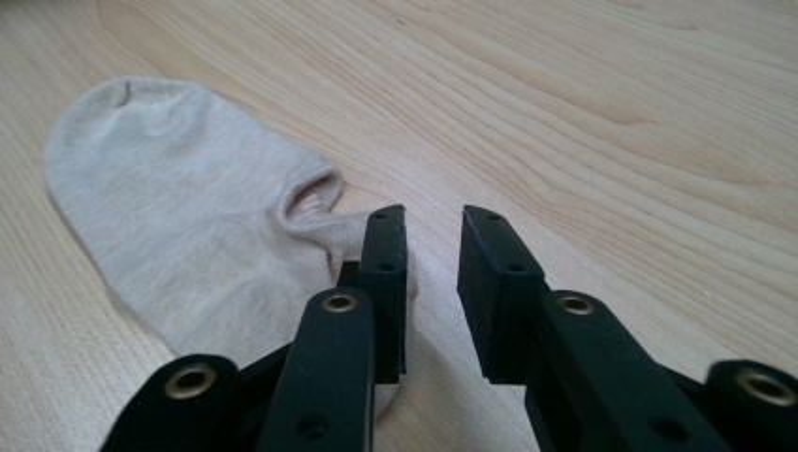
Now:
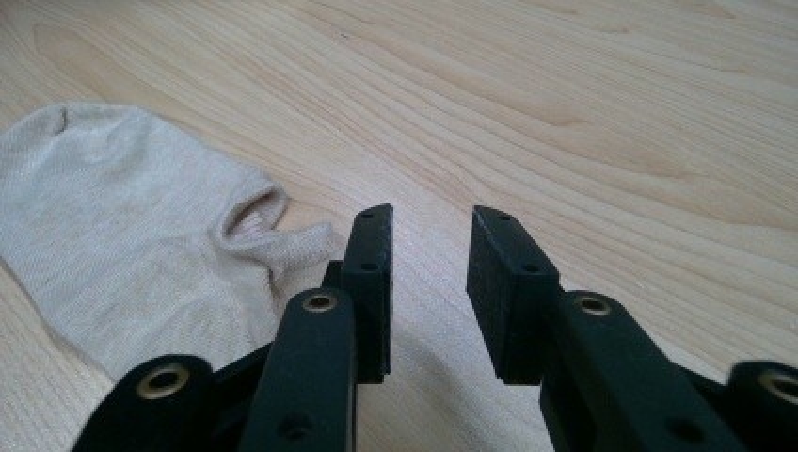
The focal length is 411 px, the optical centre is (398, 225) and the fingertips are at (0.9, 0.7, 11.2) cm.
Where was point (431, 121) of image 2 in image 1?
[489, 112]
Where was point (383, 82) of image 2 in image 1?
[439, 70]
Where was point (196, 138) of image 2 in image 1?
[253, 117]
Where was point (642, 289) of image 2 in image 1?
[710, 299]
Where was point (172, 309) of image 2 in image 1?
[230, 286]
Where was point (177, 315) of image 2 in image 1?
[237, 291]
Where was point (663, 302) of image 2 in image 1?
[733, 314]
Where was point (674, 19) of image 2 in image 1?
[749, 17]
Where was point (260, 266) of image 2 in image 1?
[319, 249]
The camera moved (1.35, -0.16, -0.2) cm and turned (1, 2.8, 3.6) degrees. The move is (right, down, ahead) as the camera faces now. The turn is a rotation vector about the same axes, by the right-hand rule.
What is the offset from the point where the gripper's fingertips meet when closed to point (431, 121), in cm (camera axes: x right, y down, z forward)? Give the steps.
Same point in image 1: (489, 112)
Lens distortion: small
Corrected for the turn = (489, 112) rotated by (-1, -2.8, -3.6) degrees = (461, 116)
Shift in x = 461 − 431 = 30 px
Pixels from centre = 461 − 398 = 63 px
Depth = (focal length × move right − pixels from centre × move ahead) ÷ shift = (411 × 1.35 − 63 × (-0.2)) ÷ 30 = (554.85 − (-12.6)) ÷ 30 = 567.45 ÷ 30 = 18.9 cm
Right of the camera = (x − centre x) × depth ÷ focal length = (431 − 398) × 18.9 ÷ 411 = 1.5 cm
Down from the camera = (y − centre y) × depth ÷ focal length = (121 − 225) × 18.9 ÷ 411 = -4.8 cm
Offset = (right, down, depth) − fingertips = (1.5, -4.8, 18.9) − (0.9, 0.7, 11.2) = (0.6, -5.5, 7.7) cm
If I closed now, would that point be between the fingertips? no
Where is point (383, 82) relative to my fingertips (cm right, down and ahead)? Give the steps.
Same point in image 1: (439, 70)
Lens distortion: small
Corrected for the turn = (439, 70) rotated by (-1, -2.8, -3.6) degrees = (409, 77)
Shift in x = 409 − 383 = 26 px
Pixels from centre = 409 − 398 = 11 px
Depth = (focal length × move right − pixels from centre × move ahead) ÷ shift = (411 × 1.35 − 11 × (-0.2)) ÷ 26 = (554.85 − (-2.2)) ÷ 26 = 557.05 ÷ 26 = 21.4 cm
Right of the camera = (x − centre x) × depth ÷ focal length = (383 − 398) × 21.4 ÷ 411 = -0.8 cm
Down from the camera = (y − centre y) × depth ÷ focal length = (82 − 225) × 21.4 ÷ 411 = -7.4 cm
Offset = (right, down, depth) − fingertips = (-0.8, -7.4, 21.4) − (0.9, 0.7, 11.2) = (-1.7, -8.1, 10.2) cm
If I closed now, would that point be between the fingertips? no
